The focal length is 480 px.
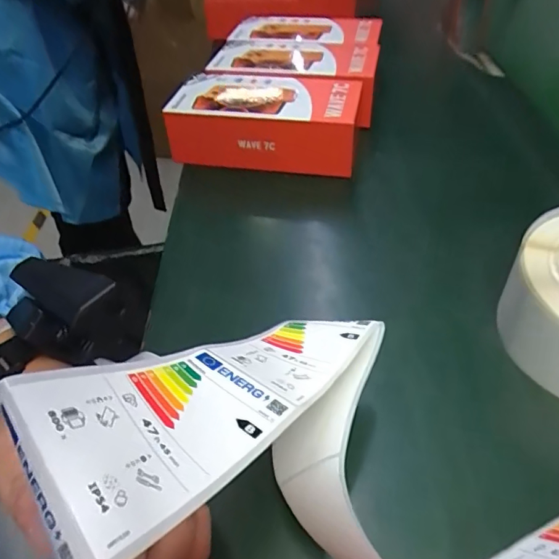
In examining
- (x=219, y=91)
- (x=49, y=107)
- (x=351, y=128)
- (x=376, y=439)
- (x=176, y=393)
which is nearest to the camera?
(x=176, y=393)

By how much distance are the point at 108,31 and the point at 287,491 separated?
2.697 feet

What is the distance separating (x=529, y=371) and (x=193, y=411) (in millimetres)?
226

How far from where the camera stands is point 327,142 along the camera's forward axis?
443 millimetres

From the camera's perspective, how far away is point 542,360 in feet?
0.94

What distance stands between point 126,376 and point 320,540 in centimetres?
12.6

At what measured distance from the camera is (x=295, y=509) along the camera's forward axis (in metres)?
0.23

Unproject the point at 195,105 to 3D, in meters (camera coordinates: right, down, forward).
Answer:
(-0.081, -0.168, 0.468)

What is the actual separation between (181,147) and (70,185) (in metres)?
0.40

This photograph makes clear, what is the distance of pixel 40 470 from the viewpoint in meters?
0.12

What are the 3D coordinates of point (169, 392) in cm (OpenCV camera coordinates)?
(-4.0, 4.1, 17.5)

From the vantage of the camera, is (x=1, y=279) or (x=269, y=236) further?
(x=269, y=236)

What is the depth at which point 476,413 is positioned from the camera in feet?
1.01

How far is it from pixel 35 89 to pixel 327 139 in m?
0.49

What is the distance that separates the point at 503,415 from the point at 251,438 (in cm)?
20.1

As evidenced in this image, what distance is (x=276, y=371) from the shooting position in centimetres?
22.0

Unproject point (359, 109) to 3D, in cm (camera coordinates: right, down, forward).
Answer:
(8.5, -18.0, 51.4)

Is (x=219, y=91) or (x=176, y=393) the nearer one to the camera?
(x=176, y=393)

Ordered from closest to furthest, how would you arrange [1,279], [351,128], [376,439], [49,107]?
[1,279]
[376,439]
[351,128]
[49,107]

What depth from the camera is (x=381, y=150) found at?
1.644 feet

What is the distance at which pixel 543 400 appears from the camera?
29.8 centimetres

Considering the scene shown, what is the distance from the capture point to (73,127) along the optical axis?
76.3 cm

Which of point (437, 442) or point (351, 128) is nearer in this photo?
point (437, 442)
